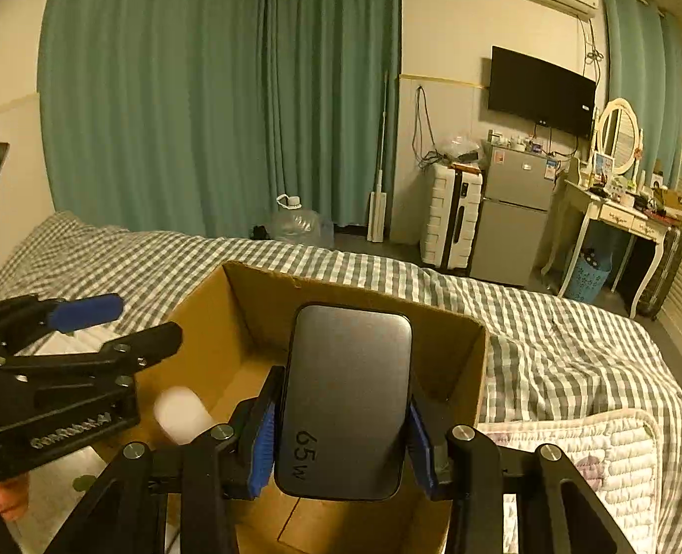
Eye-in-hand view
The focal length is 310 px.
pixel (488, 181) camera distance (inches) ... 55.6
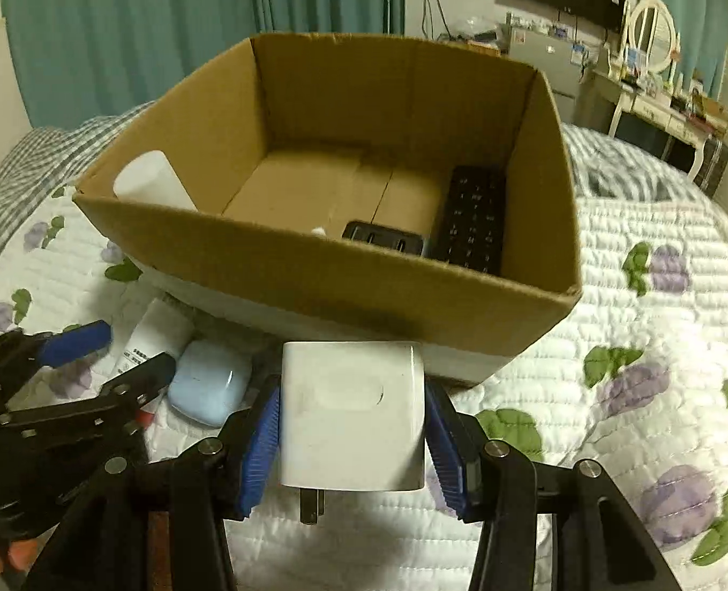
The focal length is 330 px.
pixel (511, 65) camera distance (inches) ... 6.4
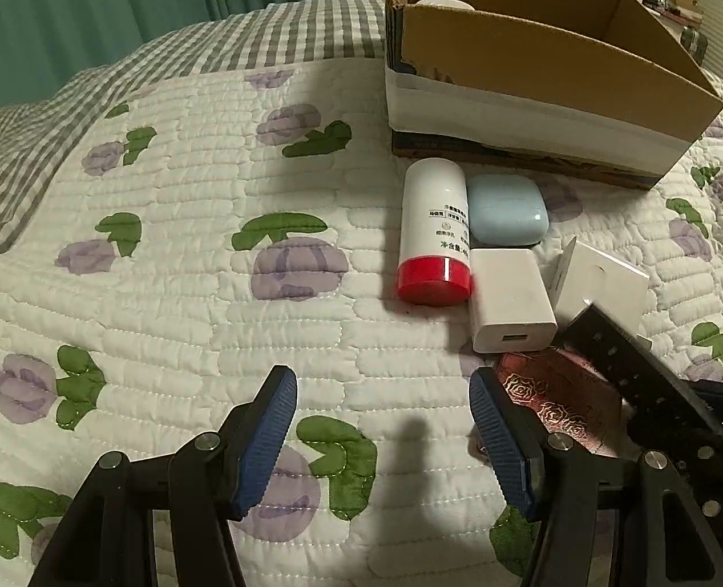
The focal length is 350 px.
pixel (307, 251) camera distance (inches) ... 7.2
